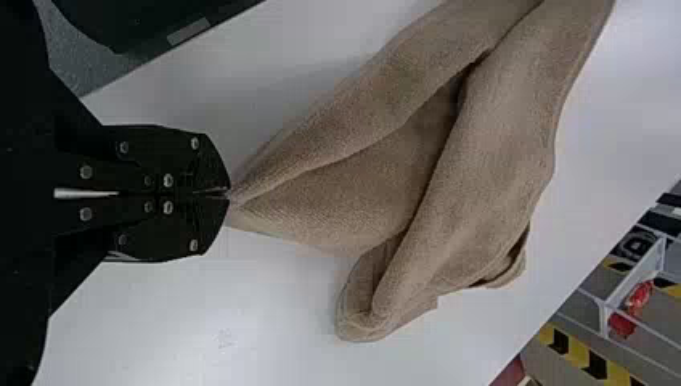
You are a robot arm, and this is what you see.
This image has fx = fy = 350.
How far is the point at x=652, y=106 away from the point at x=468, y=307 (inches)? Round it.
The distance is about 18 in.
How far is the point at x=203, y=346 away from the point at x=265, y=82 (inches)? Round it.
The distance is about 8 in.
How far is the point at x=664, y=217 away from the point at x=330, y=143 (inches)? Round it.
The distance is about 118 in.
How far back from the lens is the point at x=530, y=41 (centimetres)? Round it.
I'd estimate 27 cm.
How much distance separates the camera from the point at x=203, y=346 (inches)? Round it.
The camera is 11 in from the point at x=203, y=346.
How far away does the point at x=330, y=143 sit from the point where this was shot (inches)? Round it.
The depth is 9 in.
